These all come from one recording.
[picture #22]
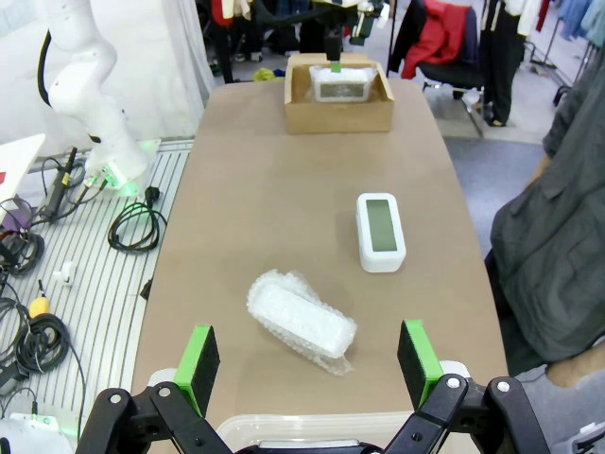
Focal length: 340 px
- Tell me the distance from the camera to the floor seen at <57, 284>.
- About 727 mm.
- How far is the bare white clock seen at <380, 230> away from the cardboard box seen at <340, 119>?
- About 317 mm.
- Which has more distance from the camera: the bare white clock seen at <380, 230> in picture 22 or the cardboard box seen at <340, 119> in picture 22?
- The cardboard box.
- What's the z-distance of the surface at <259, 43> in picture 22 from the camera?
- About 2657 mm.
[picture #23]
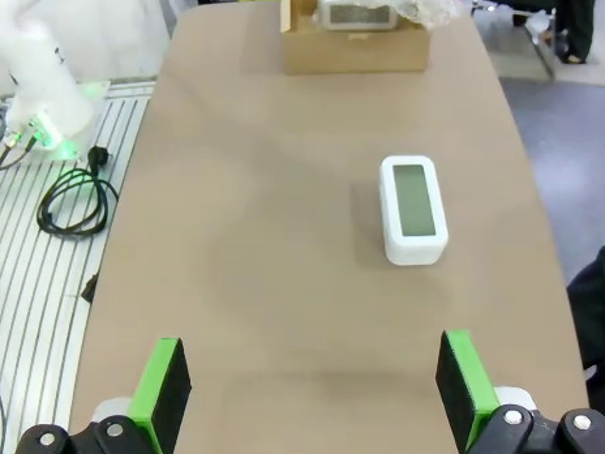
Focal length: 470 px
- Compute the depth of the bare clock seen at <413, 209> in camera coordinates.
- About 558 mm.
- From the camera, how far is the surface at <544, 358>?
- About 490 mm.
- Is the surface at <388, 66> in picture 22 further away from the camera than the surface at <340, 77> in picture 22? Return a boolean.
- True
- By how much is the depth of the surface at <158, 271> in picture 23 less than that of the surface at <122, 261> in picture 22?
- 178 mm.
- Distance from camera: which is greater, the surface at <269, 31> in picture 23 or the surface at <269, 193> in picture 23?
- The surface at <269, 31> in picture 23.
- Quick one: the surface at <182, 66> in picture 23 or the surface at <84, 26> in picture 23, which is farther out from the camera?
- The surface at <84, 26> in picture 23.
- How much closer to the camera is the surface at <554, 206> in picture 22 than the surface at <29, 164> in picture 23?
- 389 mm.
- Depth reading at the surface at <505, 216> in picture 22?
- About 667 mm.
